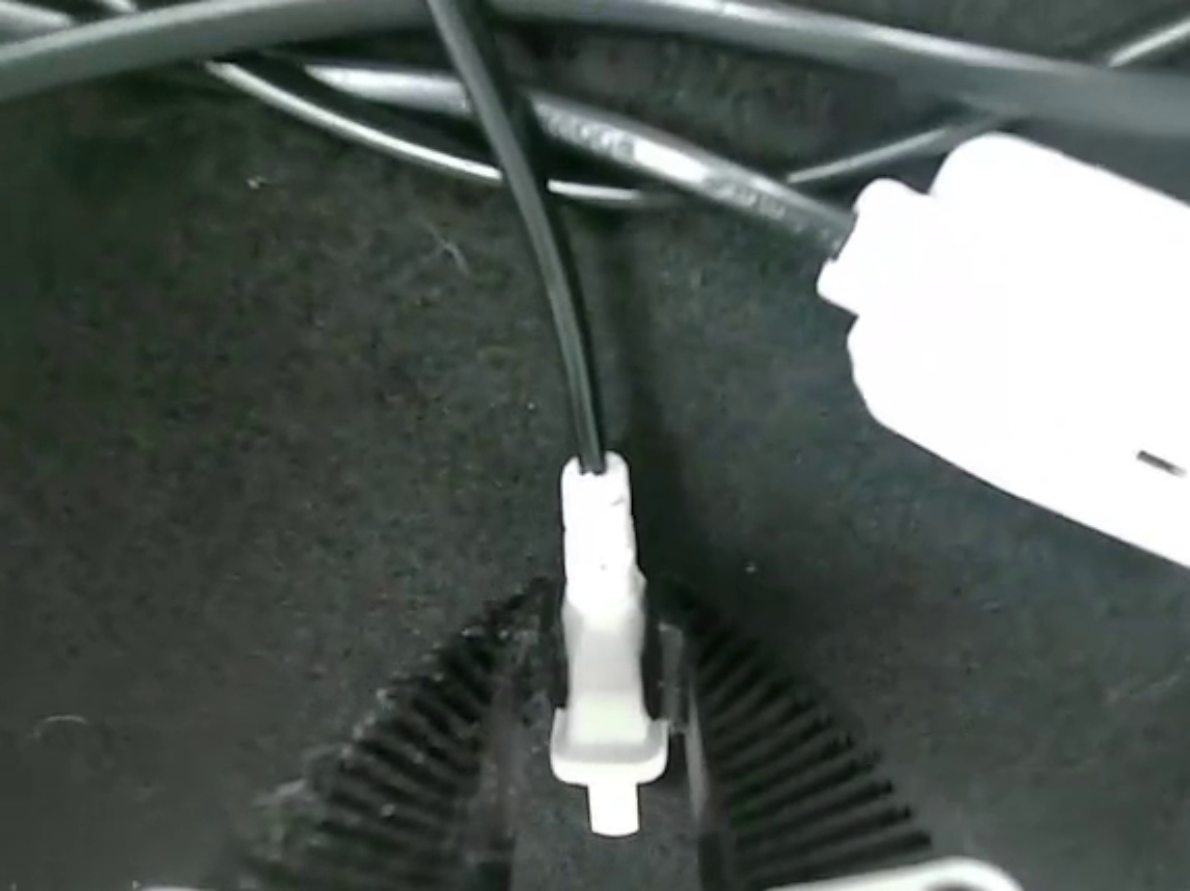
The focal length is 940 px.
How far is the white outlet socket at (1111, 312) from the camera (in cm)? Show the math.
Physical size ≈ 3.2 cm
Edge pixels: (1032, 500), (1161, 194)
Size in pixels = sqrt((1161 - 1032)^2 + (500 - 194)^2) = 332 px
Distance from the camera = focal length * physical size / size in pixels = 940 * 3.2 / 332 = 9.1 cm
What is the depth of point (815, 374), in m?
0.112
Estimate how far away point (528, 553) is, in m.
0.126
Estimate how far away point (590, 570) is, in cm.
11.5
